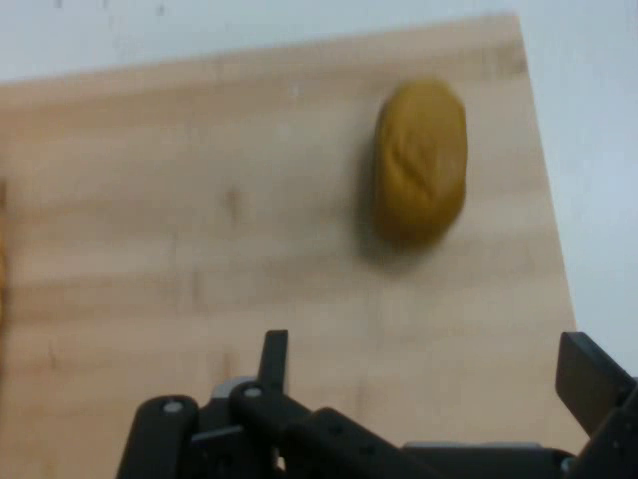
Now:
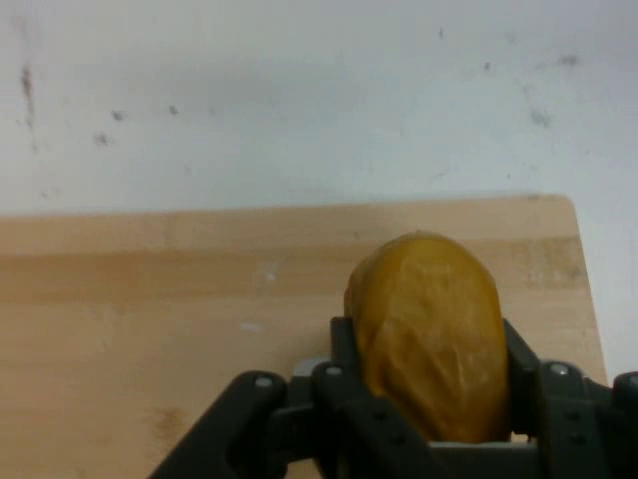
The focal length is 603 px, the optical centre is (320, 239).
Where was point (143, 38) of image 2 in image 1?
out of view
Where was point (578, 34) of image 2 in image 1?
out of view
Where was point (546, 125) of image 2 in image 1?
out of view
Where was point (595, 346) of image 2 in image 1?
[533, 117]
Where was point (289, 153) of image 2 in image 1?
[301, 4]
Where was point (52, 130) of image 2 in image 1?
[121, 5]
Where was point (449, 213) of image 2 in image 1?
[425, 34]
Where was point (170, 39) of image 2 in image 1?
out of view
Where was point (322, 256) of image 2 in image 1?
[331, 74]
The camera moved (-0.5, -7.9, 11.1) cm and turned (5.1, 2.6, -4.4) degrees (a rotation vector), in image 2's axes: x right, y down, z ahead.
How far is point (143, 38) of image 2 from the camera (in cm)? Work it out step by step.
Match in image 1: out of view, so can't triangulate
Depth by eye ≈ 34.3 cm
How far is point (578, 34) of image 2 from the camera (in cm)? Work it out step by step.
Match in image 1: out of view, so can't triangulate
Depth by eye ≈ 33.3 cm
